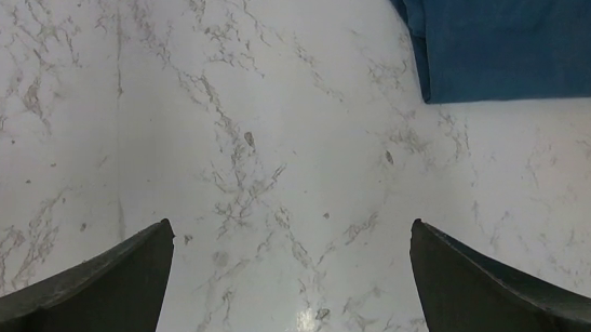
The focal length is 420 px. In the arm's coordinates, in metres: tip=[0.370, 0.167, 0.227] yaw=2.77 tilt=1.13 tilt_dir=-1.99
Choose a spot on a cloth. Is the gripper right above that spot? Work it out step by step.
Cloth: at (519, 5)
Where the gripper would land: (264, 265)
Offset right in the image ≈ 0.253 m
Offset up in the image ≈ 0.257 m
Image right, in the arm's axes = (cos(yaw), sin(yaw)) = (cos(2.77), sin(2.77)) = (-0.932, 0.363)
Image up, in the arm's axes = (-sin(yaw), cos(yaw)) = (-0.363, -0.932)
Move = offset right × image right + offset up × image up = 0.253 × (-0.932, 0.363) + 0.257 × (-0.363, -0.932) = (-0.329, -0.148) m
Target = tip + move = (0.370, 0.167) + (-0.329, -0.148) = (0.041, 0.019) m
Distance to move = √((-0.329)² + (-0.148)²) = 0.361 m
Lined up (within 0.02 m)? 0.361 ≥ 0.02, so no
